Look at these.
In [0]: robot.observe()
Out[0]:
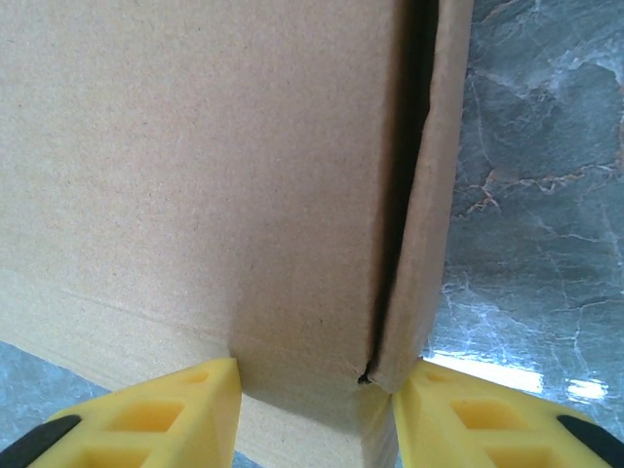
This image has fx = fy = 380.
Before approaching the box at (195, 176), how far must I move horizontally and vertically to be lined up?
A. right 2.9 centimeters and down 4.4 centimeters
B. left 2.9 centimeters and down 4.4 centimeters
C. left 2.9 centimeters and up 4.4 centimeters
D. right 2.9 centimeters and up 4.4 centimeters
C
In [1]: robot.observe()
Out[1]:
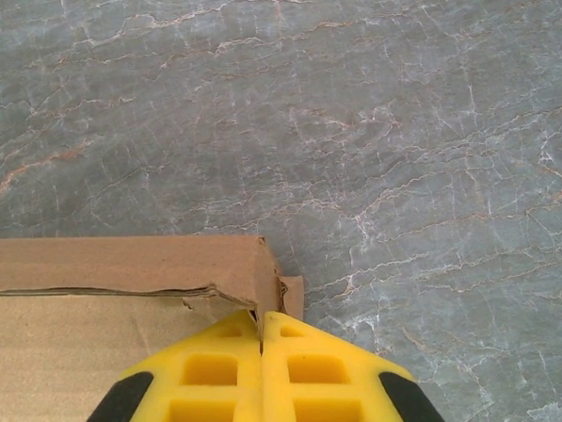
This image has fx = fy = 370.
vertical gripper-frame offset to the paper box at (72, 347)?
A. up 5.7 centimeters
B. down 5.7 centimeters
B
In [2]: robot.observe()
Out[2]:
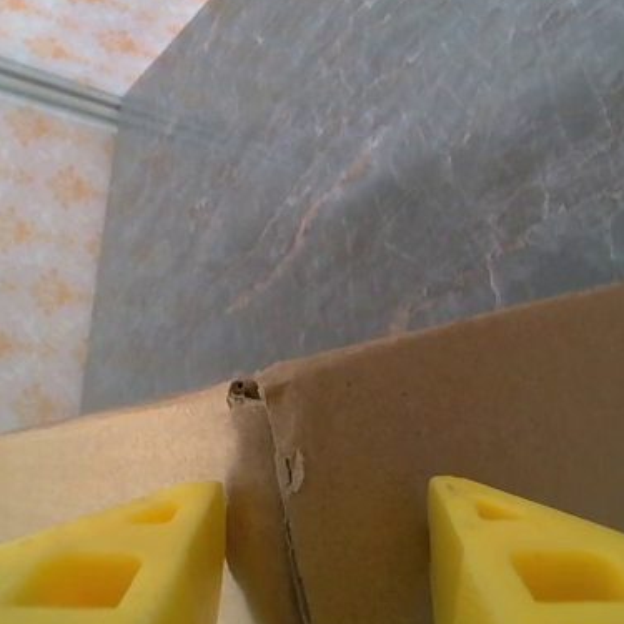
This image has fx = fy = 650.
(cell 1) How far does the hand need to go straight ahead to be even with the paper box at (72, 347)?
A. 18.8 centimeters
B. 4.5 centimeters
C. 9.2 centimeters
B
